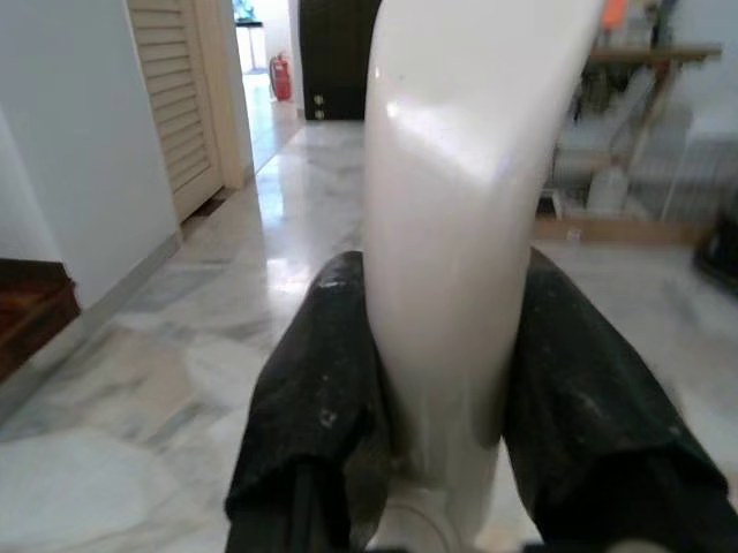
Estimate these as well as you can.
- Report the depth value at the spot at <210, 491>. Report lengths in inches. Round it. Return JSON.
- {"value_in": 34}
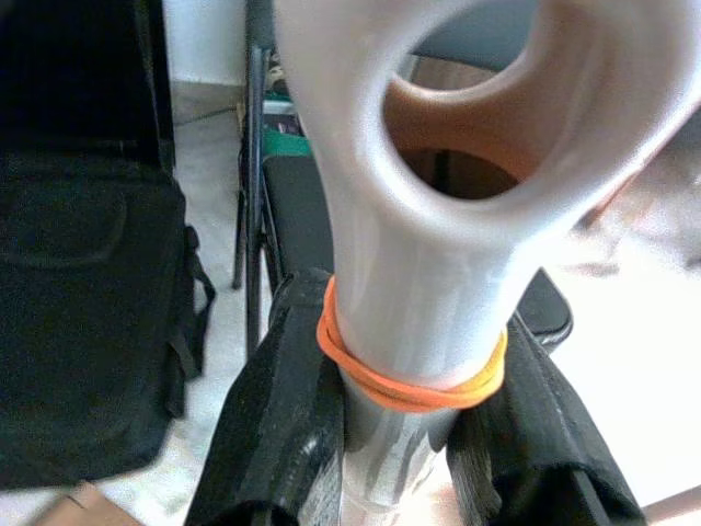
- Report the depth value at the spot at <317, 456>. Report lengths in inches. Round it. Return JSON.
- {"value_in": 2}
